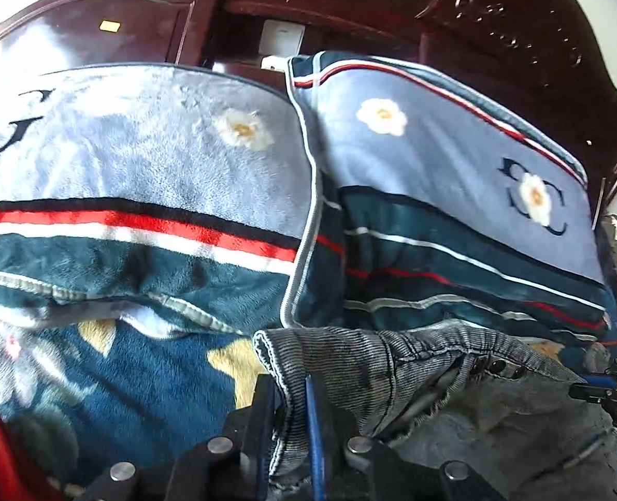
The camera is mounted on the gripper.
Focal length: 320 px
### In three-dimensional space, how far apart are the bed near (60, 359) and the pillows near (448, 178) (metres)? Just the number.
0.455

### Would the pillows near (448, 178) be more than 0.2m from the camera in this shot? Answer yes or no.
Yes.

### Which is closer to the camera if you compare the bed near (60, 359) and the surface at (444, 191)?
bed near (60, 359)

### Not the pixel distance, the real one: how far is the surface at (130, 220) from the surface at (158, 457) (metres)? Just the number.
0.177

